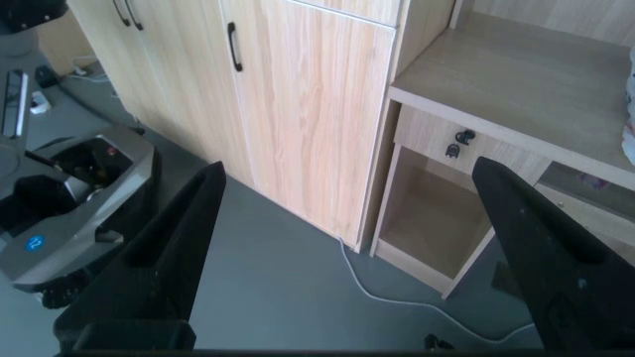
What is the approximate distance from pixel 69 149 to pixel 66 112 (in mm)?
596

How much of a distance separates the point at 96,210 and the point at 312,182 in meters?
0.68

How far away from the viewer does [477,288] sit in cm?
106.3

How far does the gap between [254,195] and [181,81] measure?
1.598 feet

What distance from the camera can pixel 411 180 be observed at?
1058 millimetres

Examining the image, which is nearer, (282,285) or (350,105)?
(350,105)

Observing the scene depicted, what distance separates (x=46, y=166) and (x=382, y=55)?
101.5 centimetres

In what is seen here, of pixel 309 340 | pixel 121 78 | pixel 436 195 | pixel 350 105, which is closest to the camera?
pixel 350 105

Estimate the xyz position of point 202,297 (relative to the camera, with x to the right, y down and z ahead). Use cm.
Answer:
(-36.2, 35.6, 103.3)

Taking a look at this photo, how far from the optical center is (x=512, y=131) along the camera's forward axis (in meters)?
0.56

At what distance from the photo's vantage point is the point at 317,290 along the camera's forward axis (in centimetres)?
106.0

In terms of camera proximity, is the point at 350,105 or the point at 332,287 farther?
the point at 332,287

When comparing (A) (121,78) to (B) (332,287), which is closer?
(B) (332,287)

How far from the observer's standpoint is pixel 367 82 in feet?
2.17

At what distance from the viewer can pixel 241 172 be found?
1.20 metres

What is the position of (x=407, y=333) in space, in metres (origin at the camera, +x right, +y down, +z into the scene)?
(0.275, 0.450, 0.982)

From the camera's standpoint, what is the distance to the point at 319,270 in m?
1.10

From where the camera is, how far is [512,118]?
0.58 meters

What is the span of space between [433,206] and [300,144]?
1.765ft

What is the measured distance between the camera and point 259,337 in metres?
0.97

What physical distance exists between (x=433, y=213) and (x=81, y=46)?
196.0cm

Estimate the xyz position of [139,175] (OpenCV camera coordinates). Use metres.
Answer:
(-0.589, -0.035, 1.075)

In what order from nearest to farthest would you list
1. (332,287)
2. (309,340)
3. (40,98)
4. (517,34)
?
(517,34), (309,340), (332,287), (40,98)
